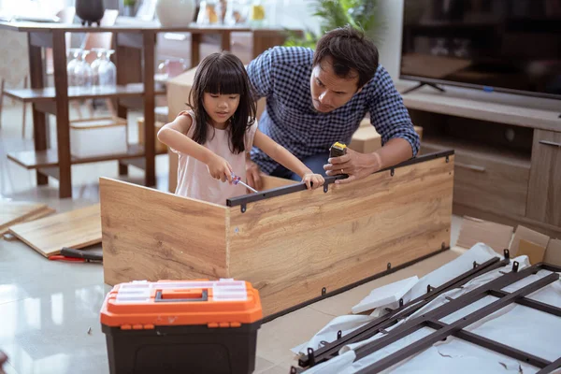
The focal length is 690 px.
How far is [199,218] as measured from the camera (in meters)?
1.84

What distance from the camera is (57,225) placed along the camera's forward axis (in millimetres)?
2713

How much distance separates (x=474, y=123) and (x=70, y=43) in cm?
297

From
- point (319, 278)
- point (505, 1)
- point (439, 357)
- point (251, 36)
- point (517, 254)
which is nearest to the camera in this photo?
point (439, 357)

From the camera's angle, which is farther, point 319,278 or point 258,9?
point 258,9

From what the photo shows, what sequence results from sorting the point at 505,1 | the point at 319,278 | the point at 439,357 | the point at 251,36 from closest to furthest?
the point at 439,357 → the point at 319,278 → the point at 505,1 → the point at 251,36

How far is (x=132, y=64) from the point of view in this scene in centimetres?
374

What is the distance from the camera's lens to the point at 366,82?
85.6 inches

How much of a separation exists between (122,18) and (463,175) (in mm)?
3516

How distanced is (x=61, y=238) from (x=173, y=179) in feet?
2.41

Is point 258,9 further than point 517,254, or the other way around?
point 258,9

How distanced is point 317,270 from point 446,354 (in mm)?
506

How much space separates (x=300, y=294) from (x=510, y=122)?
136 cm

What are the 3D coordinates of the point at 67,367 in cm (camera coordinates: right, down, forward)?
(-52, 45, 171)

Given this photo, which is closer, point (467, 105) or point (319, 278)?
point (319, 278)

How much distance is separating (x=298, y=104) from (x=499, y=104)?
1.19 metres

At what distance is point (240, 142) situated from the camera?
2.18 m

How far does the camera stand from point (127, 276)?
83.4 inches

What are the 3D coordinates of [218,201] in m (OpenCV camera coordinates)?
(-0.20, 0.05, 2.23)

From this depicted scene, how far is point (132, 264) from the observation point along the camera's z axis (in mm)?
2086

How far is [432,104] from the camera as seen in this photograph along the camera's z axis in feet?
10.5

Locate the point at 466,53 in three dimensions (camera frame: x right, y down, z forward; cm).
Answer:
(88, -63, 328)

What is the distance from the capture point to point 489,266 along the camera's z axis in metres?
2.36
